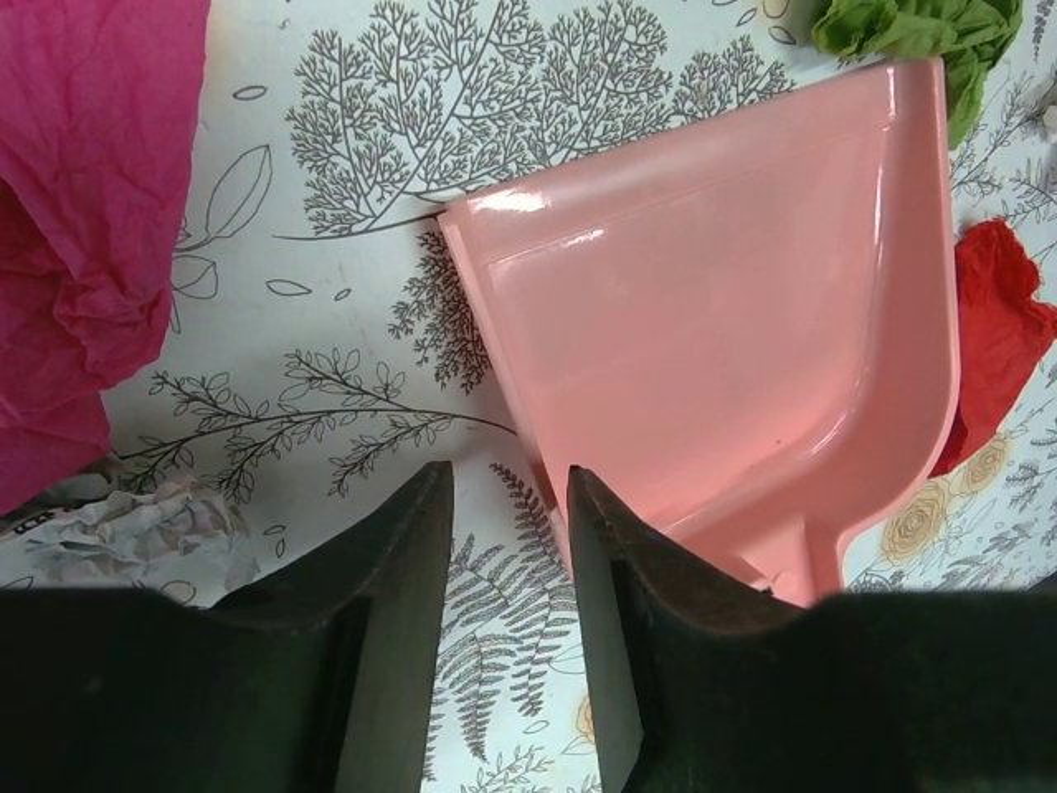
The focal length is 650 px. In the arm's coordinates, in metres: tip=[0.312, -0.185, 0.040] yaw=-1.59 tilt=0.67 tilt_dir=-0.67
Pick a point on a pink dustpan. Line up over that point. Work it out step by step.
Pink dustpan: pixel (714, 301)
Spot straight below the gripper: (474, 444)
Gap right in the image ≈ 0.070 m
Gap up in the image ≈ 0.032 m
Image right, in the arm's axes = (cos(yaw), sin(yaw)) = (cos(-1.59), sin(-1.59)) = (-0.019, -1.000)
Image up, in the arm's axes = (-sin(yaw), cos(yaw)) = (1.000, -0.019)
Move = gap right · image right + gap up · image up = 0.070 · (-0.019, -1.000) + 0.032 · (1.000, -0.019) = (0.031, -0.071) m
New position = tip + move = (0.312, -0.185) + (0.031, -0.071) = (0.343, -0.256) m
Distance to move = √(0.031² + (-0.071)²) = 0.077 m
Lined up before moving (within 0.02 m)? 0.077 ≥ 0.02, so no
